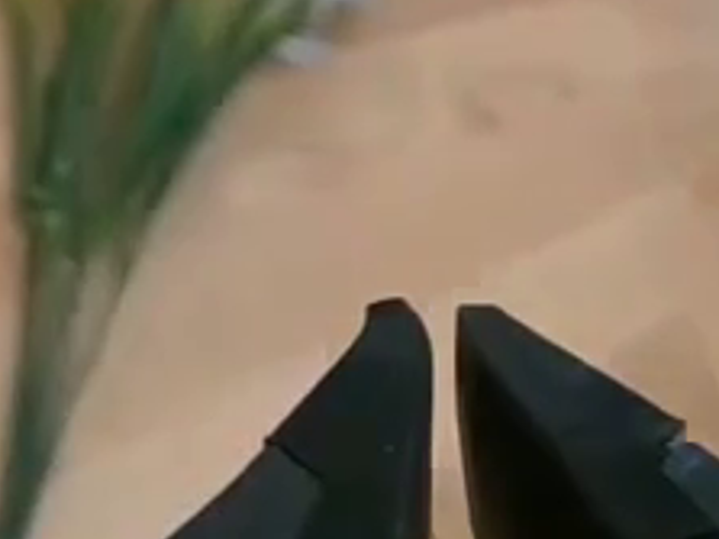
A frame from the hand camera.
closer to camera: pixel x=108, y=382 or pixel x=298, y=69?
pixel x=108, y=382
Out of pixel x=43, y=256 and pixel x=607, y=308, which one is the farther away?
Pixel x=607, y=308 lies farther out.
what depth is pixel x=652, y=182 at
It's roughly 16.9in from the lens.
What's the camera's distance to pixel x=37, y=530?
9.9in.
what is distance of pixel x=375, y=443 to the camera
Pixel x=375, y=443 sits about 2.9in away.
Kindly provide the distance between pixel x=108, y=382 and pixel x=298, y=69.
The distance is about 5.3in.
